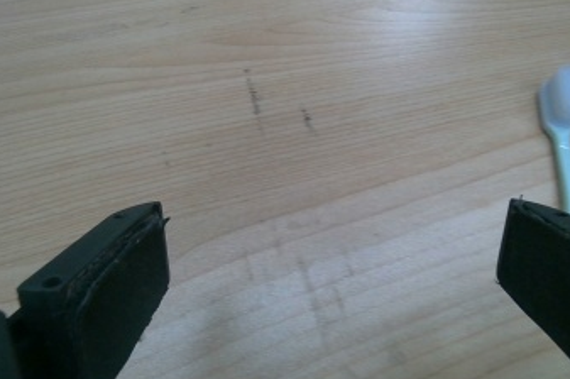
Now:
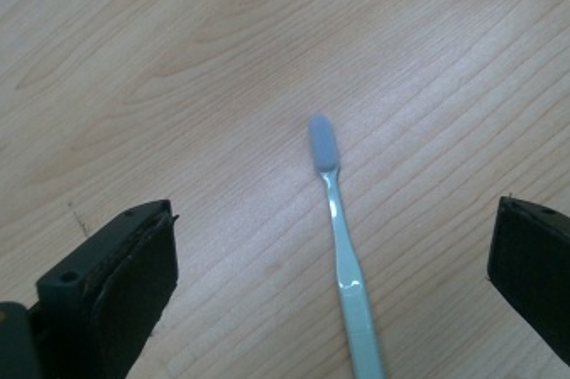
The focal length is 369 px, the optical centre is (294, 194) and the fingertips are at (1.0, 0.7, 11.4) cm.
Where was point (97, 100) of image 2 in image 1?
[311, 5]
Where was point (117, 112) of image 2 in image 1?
[329, 19]
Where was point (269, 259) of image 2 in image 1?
[475, 192]
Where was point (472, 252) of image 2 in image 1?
out of view
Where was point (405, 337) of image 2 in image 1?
out of view
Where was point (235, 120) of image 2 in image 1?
[456, 63]
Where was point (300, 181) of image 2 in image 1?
[522, 131]
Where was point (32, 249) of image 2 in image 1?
[181, 95]
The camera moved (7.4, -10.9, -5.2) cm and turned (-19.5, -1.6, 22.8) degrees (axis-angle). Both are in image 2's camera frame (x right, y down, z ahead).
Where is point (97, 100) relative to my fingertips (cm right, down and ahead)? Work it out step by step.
Match in image 1: (311, 5)
Lens distortion: small
With the camera's turn undone = (311, 5) rotated by (19.5, 1.6, -22.8) degrees = (202, -183)
Parallax in y = -183 - 100 = -283 px
Pixels from centre = -183 - 194 = -377 px
Depth = (focal length · move down - pixels from centre · move ahead) / parallax = (369 · (-10.9) - (-377) · (-5.2)) / (-283) = (-4022.1 - 1960.4) / (-283) = -5982.5 / (-283) = 21.1 cm
Right of the camera = (x - centre x) · depth / focal length = (97 - 294) · 21.1 / 369 = -11.3 cm
Down from the camera = (y - centre y) · depth / focal length = (100 - 194) · 21.1 / 369 = -5.4 cm
Offset = (right, down, depth) - fingertips = (-11.3, -5.4, 21.1) - (1.0, 0.7, 11.4) = (-12.3, -6.1, 9.7) cm
Between the fingers? no
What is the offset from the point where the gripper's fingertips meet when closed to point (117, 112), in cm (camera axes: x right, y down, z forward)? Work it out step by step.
Match in image 1: (329, 19)
Lens distortion: small
With the camera's turn undone = (329, 19) rotated by (19.5, 1.6, -22.8) degrees = (231, -172)
Parallax in y = -172 - 112 = -284 px
Pixels from centre = -172 - 194 = -366 px
Depth = (focal length · move down - pixels from centre · move ahead) / parallax = (369 · (-10.9) - (-366) · (-5.2)) / (-284) = (-4022.1 - 1903.2) / (-284) = -5925.3 / (-284) = 20.9 cm
Right of the camera = (x - centre x) · depth / focal length = (117 - 294) · 20.9 / 369 = -10.0 cm
Down from the camera = (y - centre y) · depth / focal length = (112 - 194) · 20.9 / 369 = -4.6 cm
Offset = (right, down, depth) - fingertips = (-10.0, -4.6, 20.9) - (1.0, 0.7, 11.4) = (-11.0, -5.3, 9.5) cm
Between the fingers? no
